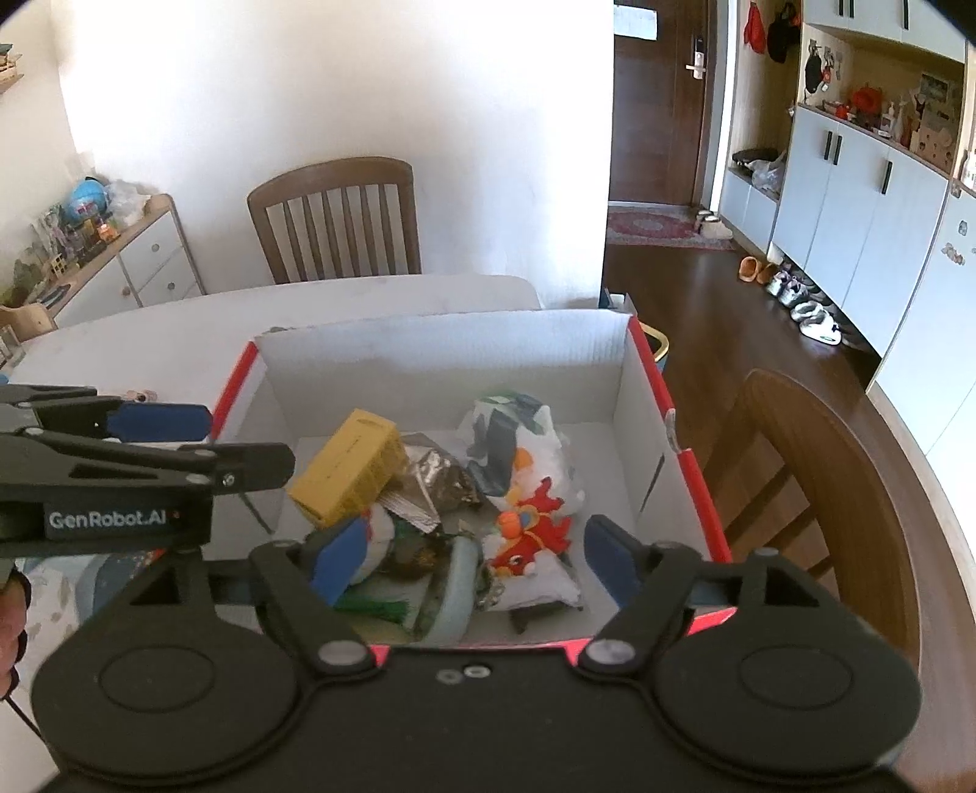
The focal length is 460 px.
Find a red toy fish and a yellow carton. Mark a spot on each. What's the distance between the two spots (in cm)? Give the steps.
Red toy fish: pixel (530, 529), depth ≈ 22.7 cm
Yellow carton: pixel (360, 458), depth ≈ 24.5 cm
Gap across the image ≈ 9.8 cm
Depth gap = 24.5 - 22.7 = 1.8 cm
Straight-line distance = √(gap across the image² + depth gap²) = √(9.8² + 1.8²) = 10.0 cm
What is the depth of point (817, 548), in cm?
95.4
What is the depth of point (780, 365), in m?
1.542
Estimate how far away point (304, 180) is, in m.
0.994
